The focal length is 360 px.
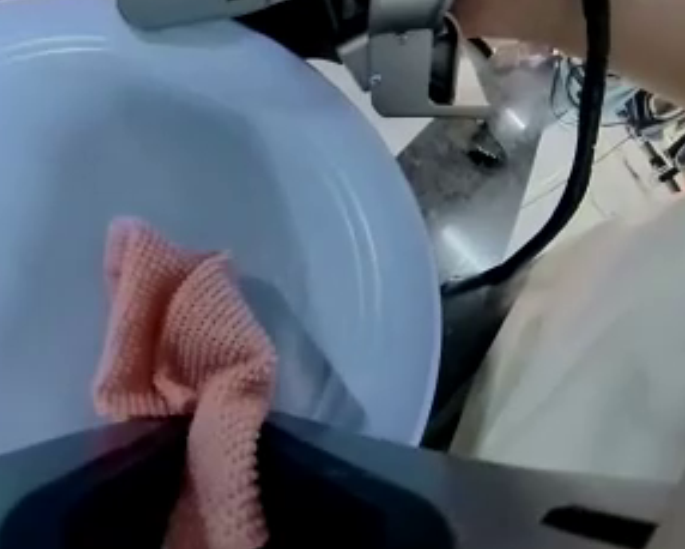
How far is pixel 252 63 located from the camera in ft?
0.487

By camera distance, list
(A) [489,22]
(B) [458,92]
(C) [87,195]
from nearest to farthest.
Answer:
(C) [87,195] < (A) [489,22] < (B) [458,92]

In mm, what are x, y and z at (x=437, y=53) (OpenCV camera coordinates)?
(49, -98, 156)

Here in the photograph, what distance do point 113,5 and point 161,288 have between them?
0.139 metres

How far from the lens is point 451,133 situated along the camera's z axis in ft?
0.896

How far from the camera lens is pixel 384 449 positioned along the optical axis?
0.080 meters

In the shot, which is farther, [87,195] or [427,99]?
[427,99]

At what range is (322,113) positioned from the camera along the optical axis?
0.158 meters

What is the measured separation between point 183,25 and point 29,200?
10.5cm

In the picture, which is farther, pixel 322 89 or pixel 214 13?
pixel 322 89

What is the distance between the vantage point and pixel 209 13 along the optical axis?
0.402 feet

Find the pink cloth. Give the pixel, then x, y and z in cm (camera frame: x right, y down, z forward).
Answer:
[190, 375], at (-4.2, 3.0, 9.6)

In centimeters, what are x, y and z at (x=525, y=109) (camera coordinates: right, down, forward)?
(20.5, -16.8, 37.5)

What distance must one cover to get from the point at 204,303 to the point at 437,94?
5.70 inches

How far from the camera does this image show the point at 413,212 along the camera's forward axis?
155 millimetres

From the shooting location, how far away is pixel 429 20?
11.7 centimetres

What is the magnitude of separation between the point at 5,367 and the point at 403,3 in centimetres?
18.2

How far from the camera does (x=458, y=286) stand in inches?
8.46
